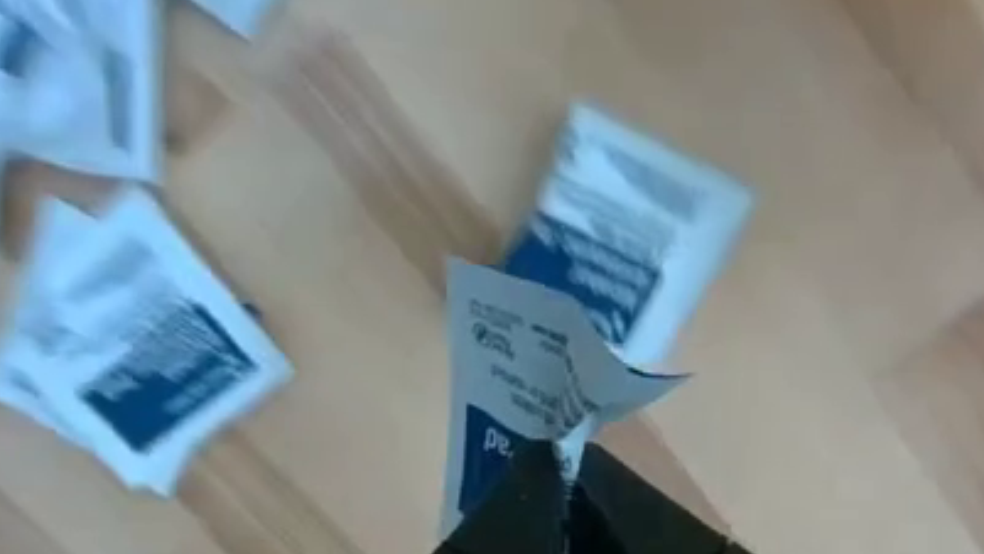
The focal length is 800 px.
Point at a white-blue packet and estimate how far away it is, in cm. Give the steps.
Position in the image: (639, 219)
Edges: (540, 197), (708, 283)
Apparent size = √((708 - 540)² + (283 - 197)²) = 189 px
True size ≈ 4.1 cm
Distance = focal length × true size / apparent size = 800 × 4.1 / 189 = 17.4 cm
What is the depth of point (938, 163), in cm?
16.5
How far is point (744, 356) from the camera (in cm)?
17.8
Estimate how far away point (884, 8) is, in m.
0.157
